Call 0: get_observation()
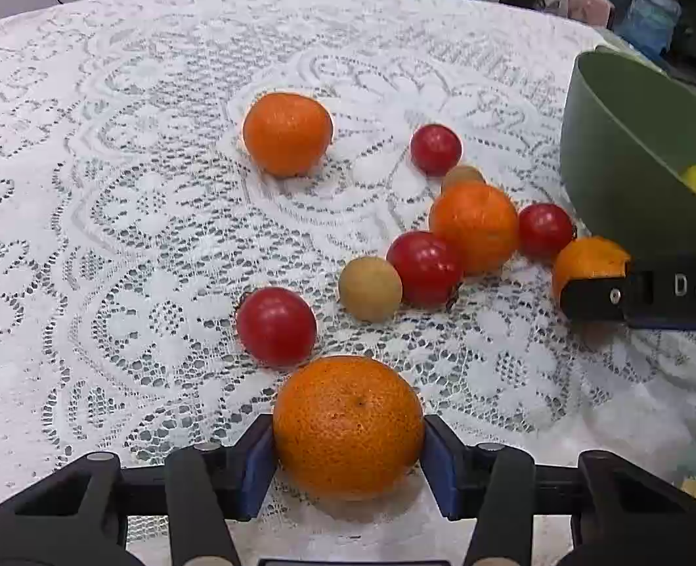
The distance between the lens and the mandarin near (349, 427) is 12.5 centimetres.
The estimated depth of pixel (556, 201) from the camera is 29.0 centimetres.
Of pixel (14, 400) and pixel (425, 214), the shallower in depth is pixel (14, 400).
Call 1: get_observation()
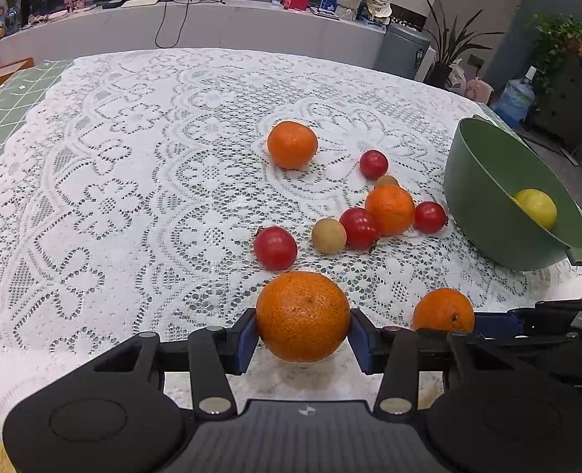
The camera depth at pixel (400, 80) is 56.1 centimetres.
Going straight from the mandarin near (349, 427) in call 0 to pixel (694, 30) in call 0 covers 306.1 centimetres.
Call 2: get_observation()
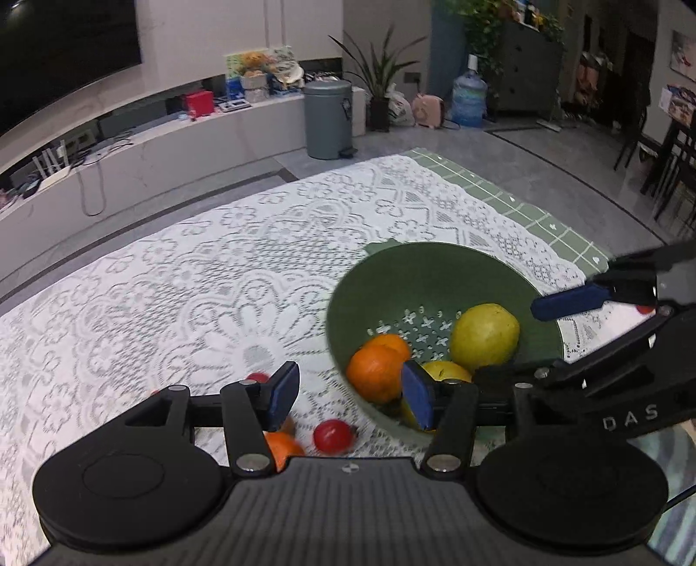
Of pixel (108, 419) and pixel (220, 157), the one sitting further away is pixel (220, 157).
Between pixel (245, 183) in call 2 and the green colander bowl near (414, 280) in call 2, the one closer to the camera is the green colander bowl near (414, 280) in call 2.
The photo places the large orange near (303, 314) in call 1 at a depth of 12.7 centimetres.
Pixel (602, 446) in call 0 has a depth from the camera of 18.6 centimetres.
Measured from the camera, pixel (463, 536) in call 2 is 4.0 centimetres away.
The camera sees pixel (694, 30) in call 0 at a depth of 197.1 centimetres.
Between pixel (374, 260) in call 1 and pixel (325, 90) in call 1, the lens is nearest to pixel (374, 260) in call 1.
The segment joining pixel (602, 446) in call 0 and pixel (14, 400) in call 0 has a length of 24.9 centimetres.
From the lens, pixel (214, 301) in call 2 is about 36.5 centimetres away.
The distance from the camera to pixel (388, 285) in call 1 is 22.9 centimetres.
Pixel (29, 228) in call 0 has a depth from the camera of 21.1 centimetres.
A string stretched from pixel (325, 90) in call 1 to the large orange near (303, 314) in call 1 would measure 40.0 centimetres.
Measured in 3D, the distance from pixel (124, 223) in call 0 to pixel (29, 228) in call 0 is 5.4 centimetres.
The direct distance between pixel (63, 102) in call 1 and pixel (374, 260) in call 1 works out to 43.8 centimetres.
